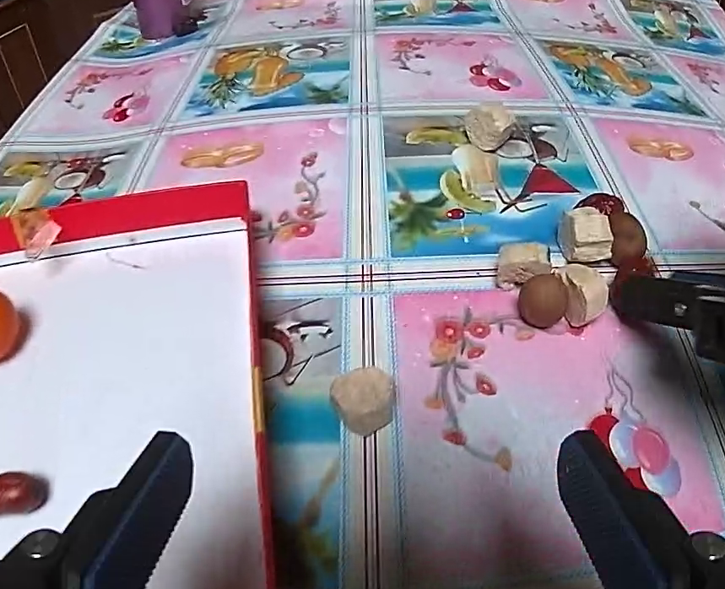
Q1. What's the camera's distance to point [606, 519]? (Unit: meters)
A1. 0.081

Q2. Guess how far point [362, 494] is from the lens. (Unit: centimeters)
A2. 17.0

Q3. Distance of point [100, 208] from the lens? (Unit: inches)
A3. 9.4

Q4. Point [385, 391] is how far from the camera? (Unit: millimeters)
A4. 181

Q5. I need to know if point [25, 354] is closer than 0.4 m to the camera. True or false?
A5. true

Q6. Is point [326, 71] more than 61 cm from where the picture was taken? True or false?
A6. false

